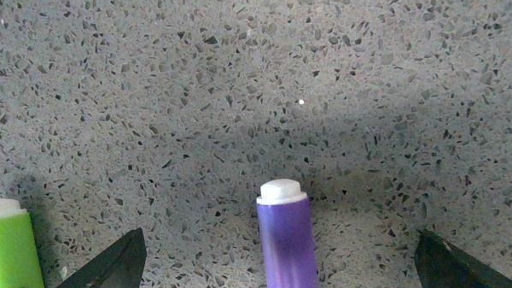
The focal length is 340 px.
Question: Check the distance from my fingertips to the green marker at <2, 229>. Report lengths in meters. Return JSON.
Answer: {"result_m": 0.088}

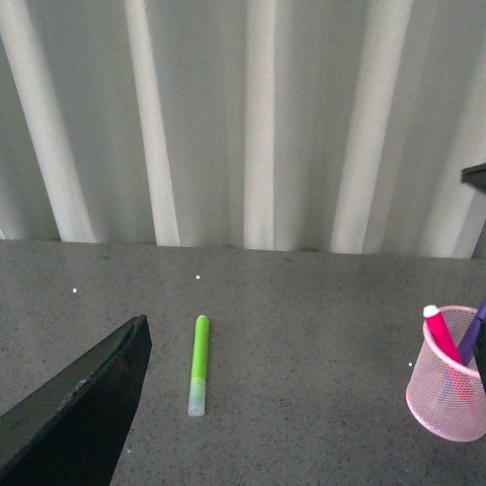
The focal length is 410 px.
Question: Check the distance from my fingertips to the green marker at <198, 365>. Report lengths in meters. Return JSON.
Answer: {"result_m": 0.364}

